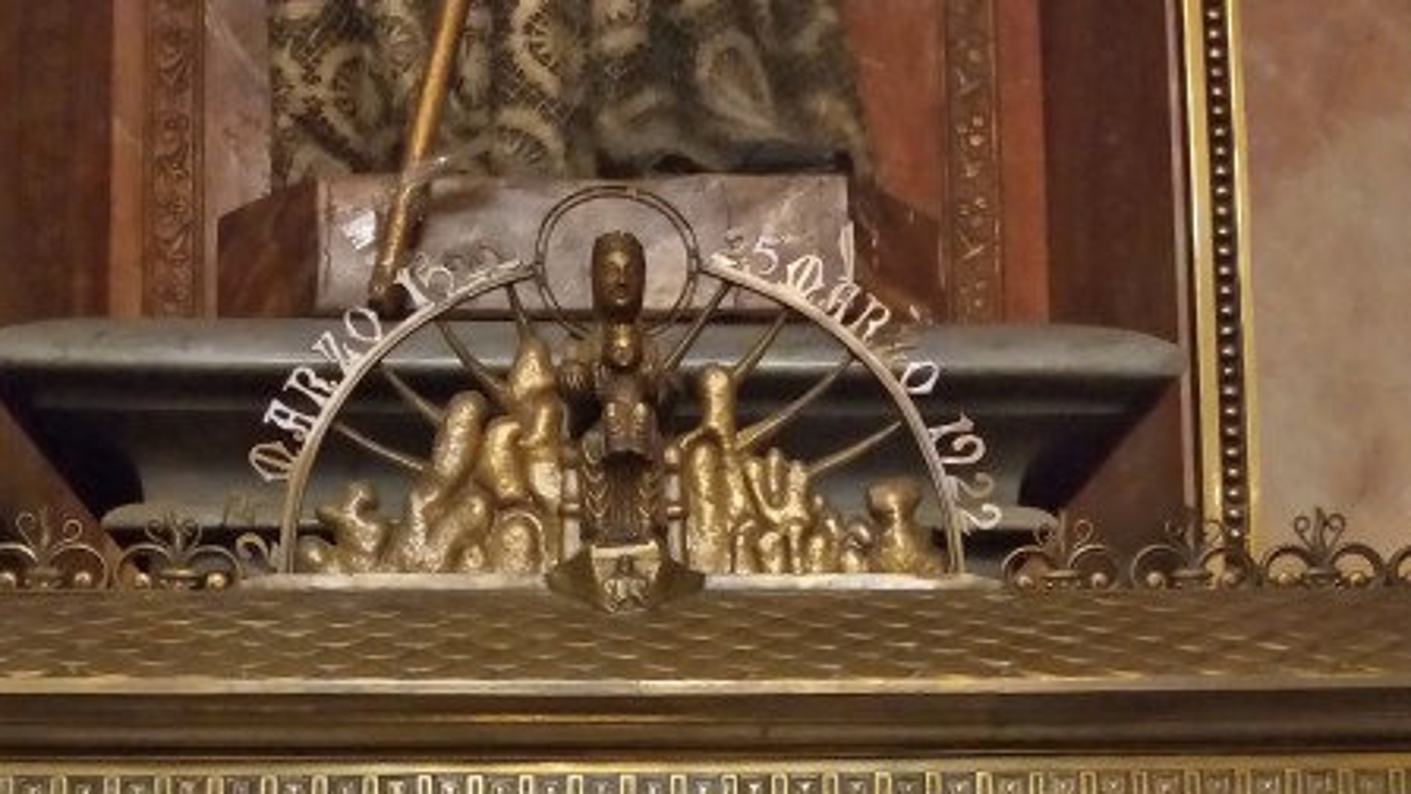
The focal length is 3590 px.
| camera-to-gilded figurine group distance | 2.52 m |
| the ornamental metal scrollwork at <1273, 562> distance from viewpoint | 2.79 m |
| distance camera to the surface at <190, 1> | 3.31 m |
| which farther the surface at <1056, 222> or the surface at <675, 782> | the surface at <1056, 222> |
